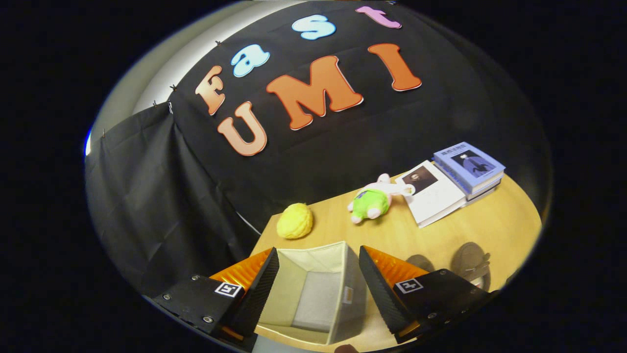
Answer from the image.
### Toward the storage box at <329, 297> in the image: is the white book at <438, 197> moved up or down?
Down.

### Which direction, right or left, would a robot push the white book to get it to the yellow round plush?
Left.

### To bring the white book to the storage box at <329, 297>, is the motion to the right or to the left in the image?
Left.

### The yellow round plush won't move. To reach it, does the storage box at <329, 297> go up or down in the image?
Up.

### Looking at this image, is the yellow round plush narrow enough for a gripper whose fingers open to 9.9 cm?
No.

